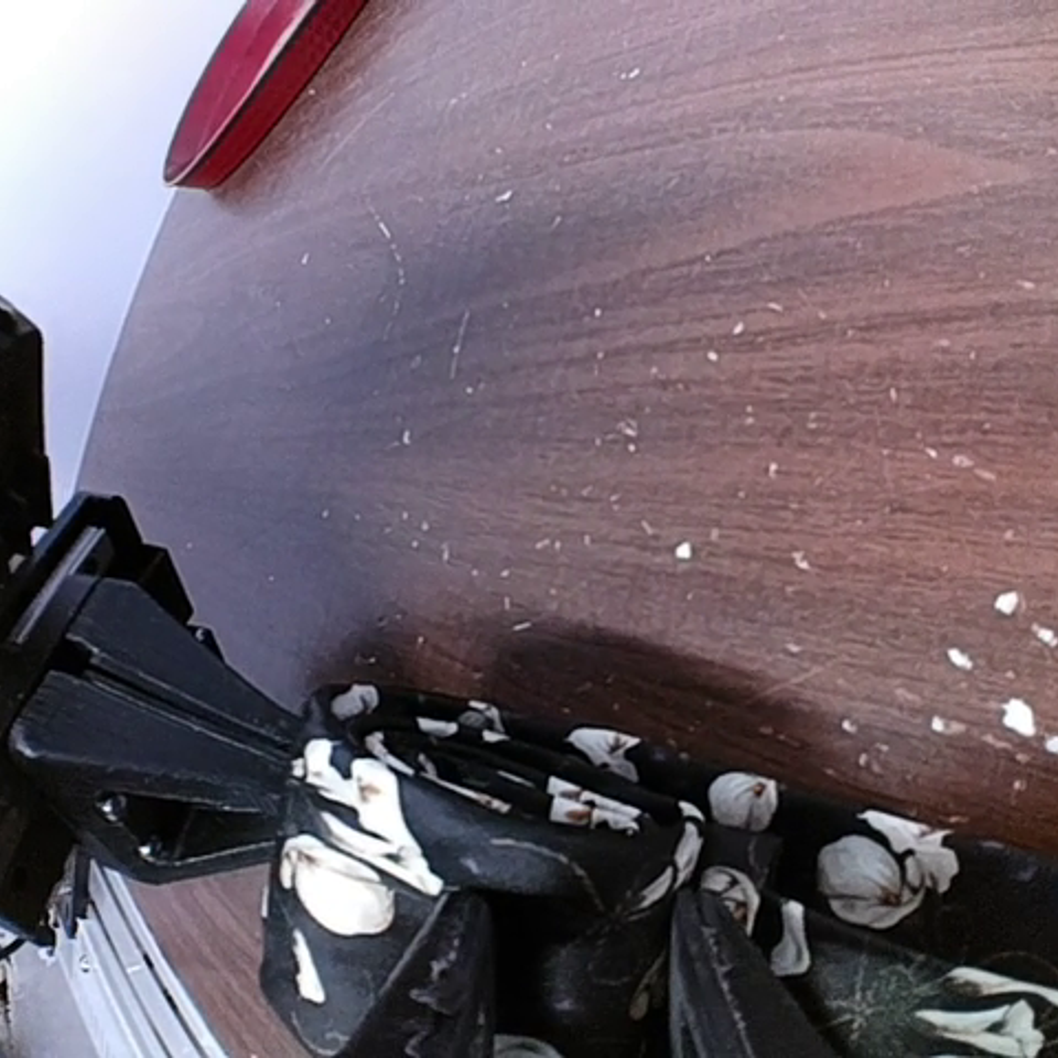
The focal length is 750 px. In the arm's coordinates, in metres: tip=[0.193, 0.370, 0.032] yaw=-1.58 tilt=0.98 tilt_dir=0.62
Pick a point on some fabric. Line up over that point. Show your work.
Fabric: pixel (499, 882)
Where the gripper would land: (581, 927)
Gap right in the picture ≈ -0.004 m
Gap up in the picture ≈ 0.007 m
Picture right, in the arm's axes = (cos(yaw), sin(yaw)) = (cos(-1.58), sin(-1.58)) = (-0.009, -1.000)
Picture up, in the arm's axes = (-sin(yaw), cos(yaw)) = (1.000, -0.009)
Move = gap right · picture right + gap up · picture up = -0.004 · (-0.009, -1.000) + 0.007 · (1.000, -0.009) = (0.007, 0.004) m
Target = tip + move = (0.193, 0.370) + (0.007, 0.004) = (0.200, 0.374) m
Distance to move = √(0.007² + 0.004²) = 0.008 m
Lined up before the move (within 0.02 m)? 0.008 < 0.02, so yes
